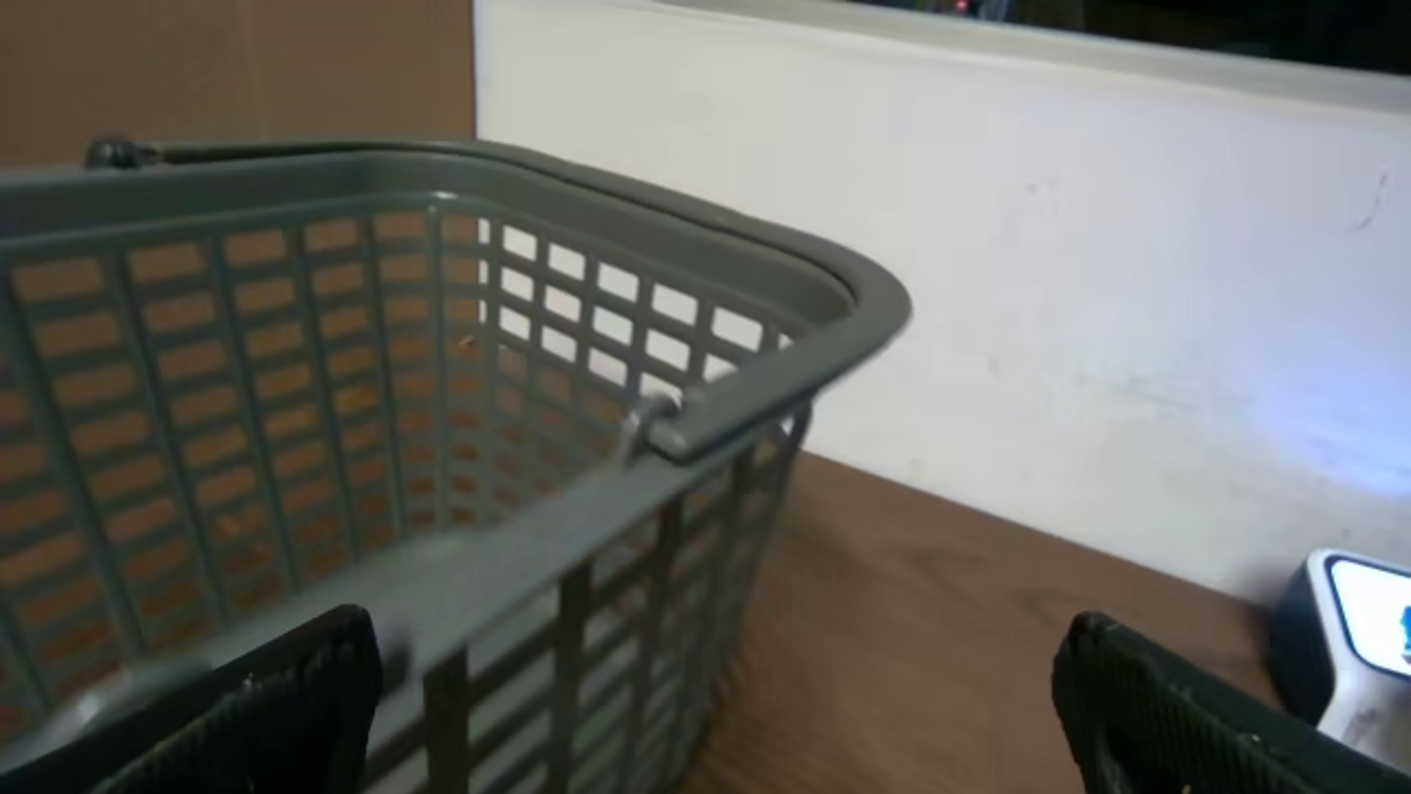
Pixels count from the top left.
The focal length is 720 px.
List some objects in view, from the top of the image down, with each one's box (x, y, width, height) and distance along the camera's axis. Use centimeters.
1. gray plastic basket: [0, 143, 908, 649], 39.7 cm
2. white and black device: [1270, 549, 141, 223], 44.5 cm

